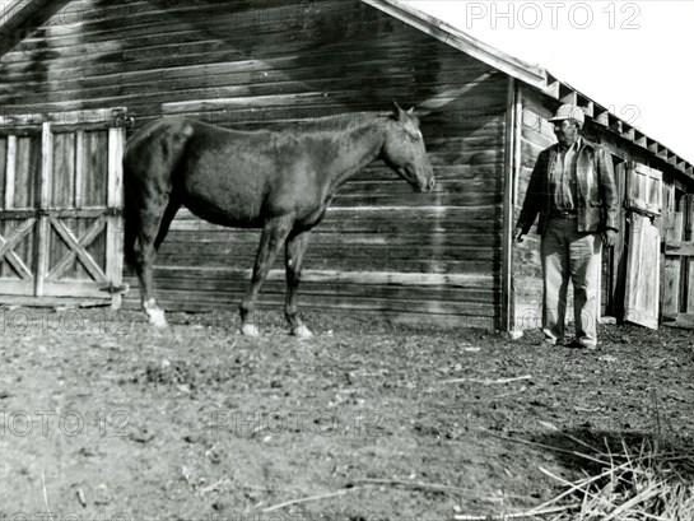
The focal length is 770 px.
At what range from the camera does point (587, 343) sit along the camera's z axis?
24.1 ft

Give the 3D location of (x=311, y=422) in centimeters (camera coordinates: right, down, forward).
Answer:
(-18, 83, 395)

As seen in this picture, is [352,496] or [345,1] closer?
[352,496]

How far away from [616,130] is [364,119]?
5.50 m

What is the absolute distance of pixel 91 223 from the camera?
10381mm

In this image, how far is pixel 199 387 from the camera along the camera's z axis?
4.39m

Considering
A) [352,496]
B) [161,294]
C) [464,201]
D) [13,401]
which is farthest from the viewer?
[161,294]

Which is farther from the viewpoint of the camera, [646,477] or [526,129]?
[526,129]

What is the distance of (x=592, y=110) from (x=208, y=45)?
5.06m

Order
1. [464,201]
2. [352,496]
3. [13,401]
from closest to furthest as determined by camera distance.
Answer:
[352,496]
[13,401]
[464,201]

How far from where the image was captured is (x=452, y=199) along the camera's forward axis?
8752 mm

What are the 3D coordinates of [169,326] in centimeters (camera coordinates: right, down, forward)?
(-157, 59, 678)

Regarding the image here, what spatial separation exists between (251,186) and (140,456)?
146 inches

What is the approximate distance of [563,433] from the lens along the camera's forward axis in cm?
393

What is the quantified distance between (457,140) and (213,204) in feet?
10.4

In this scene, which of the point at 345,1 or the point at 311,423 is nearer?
the point at 311,423

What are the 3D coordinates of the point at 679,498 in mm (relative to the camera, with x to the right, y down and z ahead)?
(1369, 981, 3178)

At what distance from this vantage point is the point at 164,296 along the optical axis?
10.2m

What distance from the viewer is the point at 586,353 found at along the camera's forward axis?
6985mm

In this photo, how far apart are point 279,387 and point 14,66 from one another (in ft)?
29.3

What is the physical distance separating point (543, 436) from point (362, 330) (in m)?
4.75

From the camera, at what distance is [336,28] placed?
30.7 ft

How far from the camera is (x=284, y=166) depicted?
679 cm
